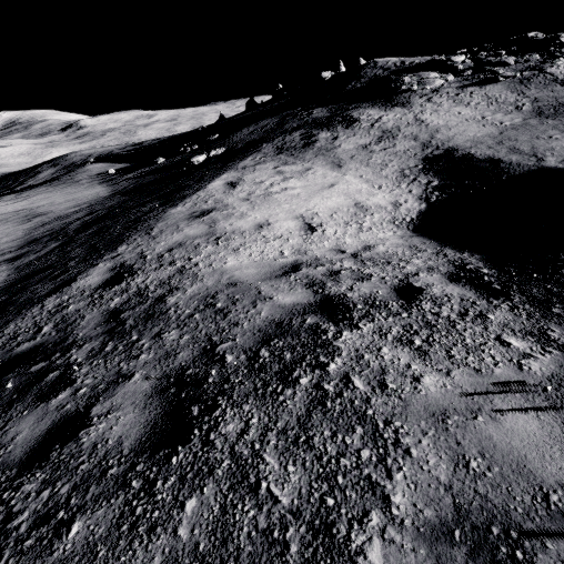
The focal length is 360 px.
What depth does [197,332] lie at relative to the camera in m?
4.15

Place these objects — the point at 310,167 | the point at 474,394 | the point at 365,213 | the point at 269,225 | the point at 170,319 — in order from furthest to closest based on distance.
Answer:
the point at 310,167, the point at 365,213, the point at 269,225, the point at 170,319, the point at 474,394

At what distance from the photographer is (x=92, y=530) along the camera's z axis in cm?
212

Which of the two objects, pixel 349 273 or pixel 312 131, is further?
pixel 312 131

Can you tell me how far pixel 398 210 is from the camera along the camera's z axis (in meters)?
9.48

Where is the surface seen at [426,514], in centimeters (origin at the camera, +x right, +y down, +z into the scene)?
(77, 124, 192)

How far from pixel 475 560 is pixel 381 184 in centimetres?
1061

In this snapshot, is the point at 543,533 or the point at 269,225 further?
the point at 269,225

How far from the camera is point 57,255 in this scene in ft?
27.8

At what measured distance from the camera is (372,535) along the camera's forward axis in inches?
73.3

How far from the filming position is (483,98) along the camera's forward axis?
1876cm

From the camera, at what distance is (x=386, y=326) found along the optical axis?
3.76 m

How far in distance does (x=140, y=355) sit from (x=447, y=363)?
10.2 ft

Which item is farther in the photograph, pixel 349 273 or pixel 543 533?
pixel 349 273

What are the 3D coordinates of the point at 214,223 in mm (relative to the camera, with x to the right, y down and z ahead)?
(-1584, -1361, 8233)

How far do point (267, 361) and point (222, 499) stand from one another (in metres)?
1.38

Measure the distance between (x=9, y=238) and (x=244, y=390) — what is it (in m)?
12.5

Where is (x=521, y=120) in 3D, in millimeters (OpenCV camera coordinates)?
(10047, -6816, 15437)

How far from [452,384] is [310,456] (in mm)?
1262

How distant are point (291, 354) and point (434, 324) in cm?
156

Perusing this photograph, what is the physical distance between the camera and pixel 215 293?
16.8 ft

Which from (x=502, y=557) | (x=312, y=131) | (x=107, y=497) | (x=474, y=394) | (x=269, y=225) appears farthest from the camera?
(x=312, y=131)

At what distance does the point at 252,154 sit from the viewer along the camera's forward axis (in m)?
15.3
